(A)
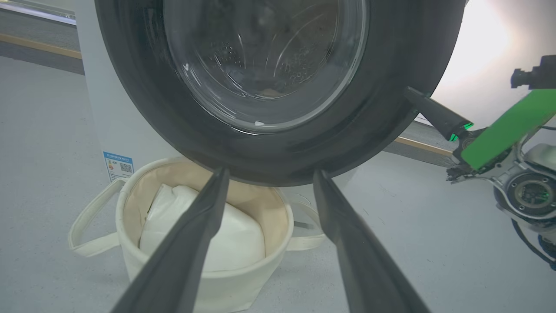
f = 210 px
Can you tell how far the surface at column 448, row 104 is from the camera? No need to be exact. Roughly 146 centimetres.
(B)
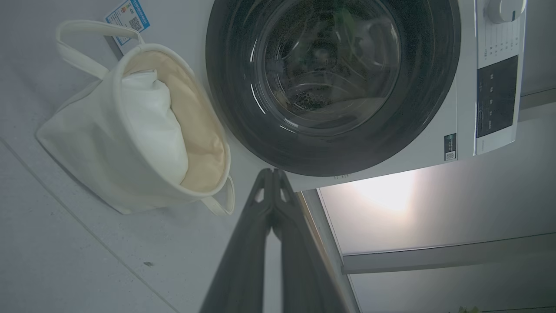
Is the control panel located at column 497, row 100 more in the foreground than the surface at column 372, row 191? Yes.
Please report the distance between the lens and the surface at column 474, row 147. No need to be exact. Roughly 44 centimetres.
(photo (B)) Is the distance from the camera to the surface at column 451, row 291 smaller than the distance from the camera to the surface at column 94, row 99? No.
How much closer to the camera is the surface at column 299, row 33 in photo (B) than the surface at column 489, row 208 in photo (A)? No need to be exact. 62 centimetres.
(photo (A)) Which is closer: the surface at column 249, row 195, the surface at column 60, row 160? The surface at column 249, row 195.
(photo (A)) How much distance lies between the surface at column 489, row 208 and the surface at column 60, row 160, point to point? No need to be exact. Roughly 186 centimetres.
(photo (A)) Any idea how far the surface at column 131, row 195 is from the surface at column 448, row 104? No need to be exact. Roughly 186 centimetres.
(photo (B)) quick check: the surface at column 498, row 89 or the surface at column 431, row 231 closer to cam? The surface at column 498, row 89.
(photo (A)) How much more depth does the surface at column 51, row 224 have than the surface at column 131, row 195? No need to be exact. Roughly 10 centimetres.
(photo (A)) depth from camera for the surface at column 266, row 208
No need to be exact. Roughly 49 centimetres.
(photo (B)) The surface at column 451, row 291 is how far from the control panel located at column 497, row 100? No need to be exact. Roughly 246 centimetres.
